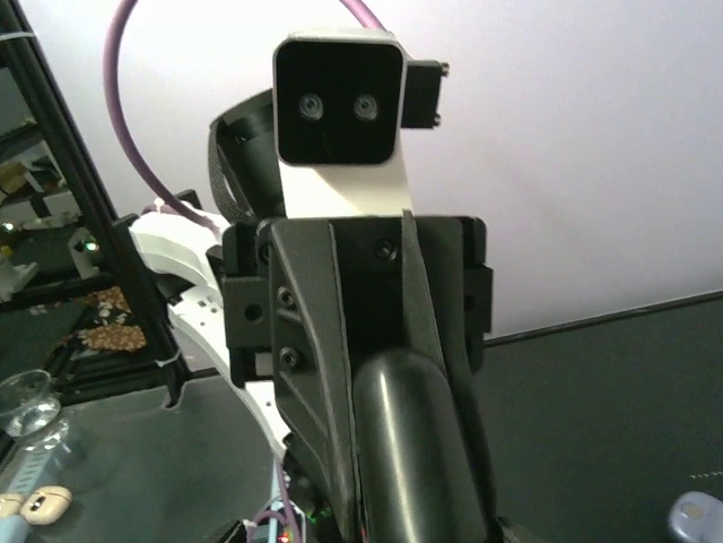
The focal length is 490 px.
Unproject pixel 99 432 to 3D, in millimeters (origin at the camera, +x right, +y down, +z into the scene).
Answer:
(-387, 238, 712)

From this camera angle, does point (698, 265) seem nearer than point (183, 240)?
No

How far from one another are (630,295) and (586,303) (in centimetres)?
7.3

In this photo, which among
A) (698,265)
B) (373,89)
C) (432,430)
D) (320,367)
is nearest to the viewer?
(432,430)

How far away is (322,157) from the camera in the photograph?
0.17 metres

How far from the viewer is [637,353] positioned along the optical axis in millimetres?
659

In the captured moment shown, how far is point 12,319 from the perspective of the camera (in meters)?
1.08

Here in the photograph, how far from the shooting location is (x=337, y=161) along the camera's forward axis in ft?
0.55

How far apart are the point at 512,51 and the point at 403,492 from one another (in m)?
0.60

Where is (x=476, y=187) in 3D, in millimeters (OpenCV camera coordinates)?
(153, -113, 658)

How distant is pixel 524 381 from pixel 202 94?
1.791 ft

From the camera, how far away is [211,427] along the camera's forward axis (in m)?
0.68

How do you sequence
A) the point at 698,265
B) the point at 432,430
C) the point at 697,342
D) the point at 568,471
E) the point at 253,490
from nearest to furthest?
1. the point at 432,430
2. the point at 568,471
3. the point at 253,490
4. the point at 697,342
5. the point at 698,265

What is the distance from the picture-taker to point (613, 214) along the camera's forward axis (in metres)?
0.70

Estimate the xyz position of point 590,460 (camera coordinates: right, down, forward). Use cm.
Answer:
(25.1, 20.8, 53.6)

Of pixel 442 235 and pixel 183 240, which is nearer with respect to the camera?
pixel 442 235

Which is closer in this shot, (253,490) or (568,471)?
(568,471)

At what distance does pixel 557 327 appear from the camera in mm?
732

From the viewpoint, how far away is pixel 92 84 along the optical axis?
22.01 inches

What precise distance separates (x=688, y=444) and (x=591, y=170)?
13.91 inches

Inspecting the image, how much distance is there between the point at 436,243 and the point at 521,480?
465 mm

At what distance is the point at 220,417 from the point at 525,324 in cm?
48.3

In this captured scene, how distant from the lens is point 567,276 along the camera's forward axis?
2.429 feet
